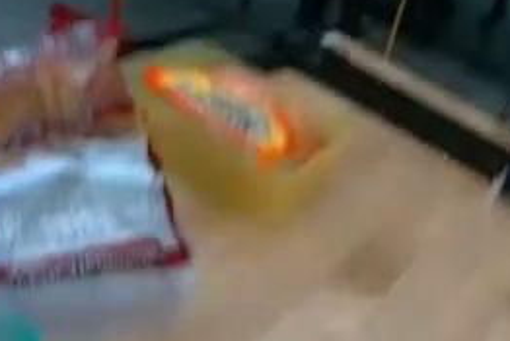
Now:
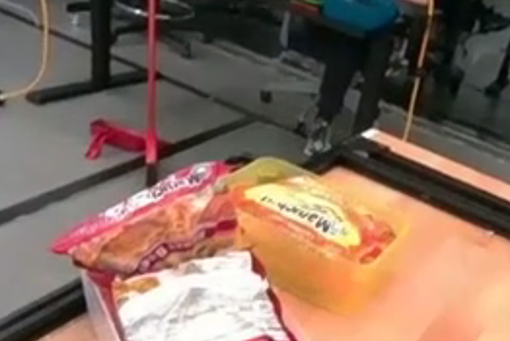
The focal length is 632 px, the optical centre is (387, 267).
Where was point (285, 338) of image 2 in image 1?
[174, 240]
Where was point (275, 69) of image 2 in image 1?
out of view
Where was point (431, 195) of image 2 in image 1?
[387, 110]
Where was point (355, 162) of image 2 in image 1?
[308, 64]
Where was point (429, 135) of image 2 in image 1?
[413, 58]
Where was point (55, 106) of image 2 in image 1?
out of view
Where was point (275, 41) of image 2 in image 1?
out of view
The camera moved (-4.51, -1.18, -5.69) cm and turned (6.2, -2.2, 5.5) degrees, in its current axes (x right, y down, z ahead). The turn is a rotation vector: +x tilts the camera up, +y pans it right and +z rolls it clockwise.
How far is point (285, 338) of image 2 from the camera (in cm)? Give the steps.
Match in image 1: (174, 240)
Lens distortion: small
Without the rotation = (174, 240) rotated by (-6.2, 2.2, -5.5) degrees = (202, 328)
Shift in x = 202 - 285 = -83 px
Pixels from centre = 202 - 387 = -185 px
Depth = (focal length × move right - pixels from centre × move ahead) / shift = (632 × (-4.51) - (-185) × (-5.69)) / (-83) = (-2850.32 - 1052.65) / (-83) = -3902.97 / (-83) = 47.0 cm
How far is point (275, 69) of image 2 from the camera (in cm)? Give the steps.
Match in image 1: out of view, so can't triangulate
Depth ≈ 357.6 cm
